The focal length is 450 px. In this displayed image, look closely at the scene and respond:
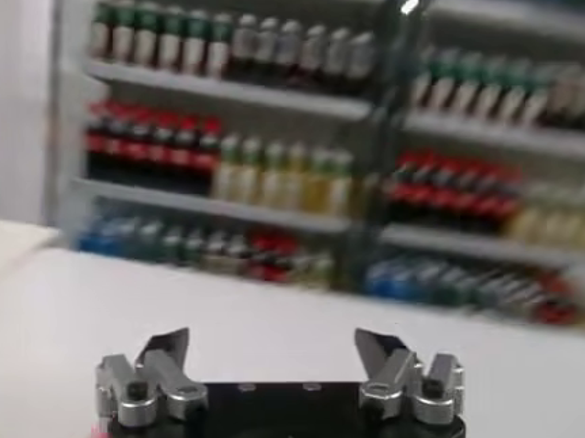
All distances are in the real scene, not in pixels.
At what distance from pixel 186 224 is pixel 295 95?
61.5 centimetres

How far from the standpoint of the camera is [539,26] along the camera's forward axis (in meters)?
1.404

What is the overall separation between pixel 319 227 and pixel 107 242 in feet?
2.245

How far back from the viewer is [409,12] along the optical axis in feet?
4.087

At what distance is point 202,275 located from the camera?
619mm

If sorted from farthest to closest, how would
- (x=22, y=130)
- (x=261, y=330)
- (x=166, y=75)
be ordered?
(x=22, y=130), (x=166, y=75), (x=261, y=330)

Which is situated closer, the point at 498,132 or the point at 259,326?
the point at 259,326

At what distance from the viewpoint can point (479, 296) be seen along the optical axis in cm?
155.2

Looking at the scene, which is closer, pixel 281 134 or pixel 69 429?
pixel 69 429

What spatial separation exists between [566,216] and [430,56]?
67.8 centimetres

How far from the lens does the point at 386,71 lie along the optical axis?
1.328 meters

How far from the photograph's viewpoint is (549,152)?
5.948 feet

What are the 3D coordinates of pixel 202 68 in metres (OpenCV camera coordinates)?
(-0.277, -0.461, 1.365)

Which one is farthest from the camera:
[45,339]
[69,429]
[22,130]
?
[22,130]

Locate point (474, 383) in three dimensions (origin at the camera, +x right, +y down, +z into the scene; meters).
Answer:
(0.193, 0.176, 0.494)

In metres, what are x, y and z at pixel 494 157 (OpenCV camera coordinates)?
(0.755, -0.228, 1.783)

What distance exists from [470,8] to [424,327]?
3.732 feet

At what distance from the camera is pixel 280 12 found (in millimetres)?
1592

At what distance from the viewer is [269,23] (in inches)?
52.99

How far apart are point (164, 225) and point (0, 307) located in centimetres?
111.5

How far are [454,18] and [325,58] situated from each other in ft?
1.313

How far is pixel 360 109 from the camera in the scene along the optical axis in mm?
1397

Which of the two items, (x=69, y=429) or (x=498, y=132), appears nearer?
(x=69, y=429)
